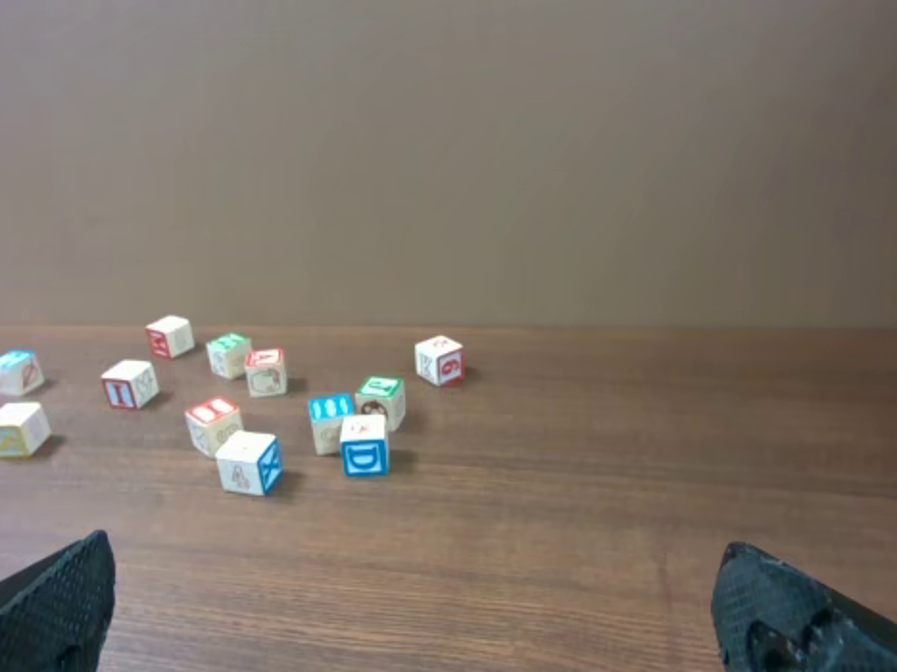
Q: Euclidean distance, fingertips → the blue-faced cube near (248, 457)? Roughly is fine. Tell me briefly.
A: The Euclidean distance from the gripper fingertips to the blue-faced cube near (248, 457) is 13 inches.
Q: fingers to the red-faced cube near (440, 352) how far
Roughly is fine. Tell me briefly.
A: The gap from the gripper tips to the red-faced cube near (440, 352) is around 16 inches.
